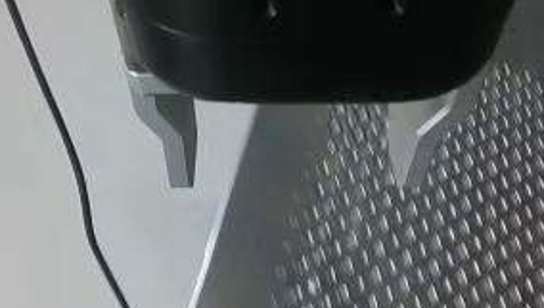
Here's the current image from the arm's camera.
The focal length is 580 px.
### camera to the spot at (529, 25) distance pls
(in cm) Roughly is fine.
57 cm.

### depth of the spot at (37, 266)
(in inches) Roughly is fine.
14 in.

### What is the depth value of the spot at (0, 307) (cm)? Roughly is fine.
35 cm.

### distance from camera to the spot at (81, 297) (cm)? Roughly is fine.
36 cm.

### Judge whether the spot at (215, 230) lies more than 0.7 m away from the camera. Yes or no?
No.

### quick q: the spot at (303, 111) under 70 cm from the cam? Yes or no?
Yes.

